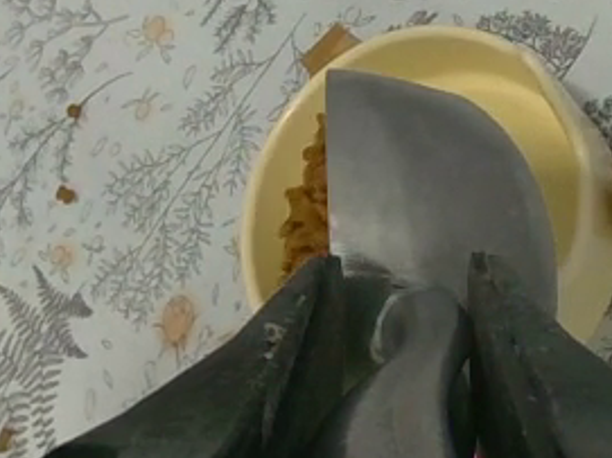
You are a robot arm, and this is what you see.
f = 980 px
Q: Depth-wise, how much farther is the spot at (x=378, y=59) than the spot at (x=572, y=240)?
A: Around 6.2 cm deeper.
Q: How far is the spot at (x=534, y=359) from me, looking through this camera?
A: About 9.9 cm from the camera.
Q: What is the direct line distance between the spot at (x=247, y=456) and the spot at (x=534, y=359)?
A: roughly 3.5 cm
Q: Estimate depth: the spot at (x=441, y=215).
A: 16.3 cm.
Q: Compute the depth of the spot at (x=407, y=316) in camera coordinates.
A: Approximately 13.5 cm.
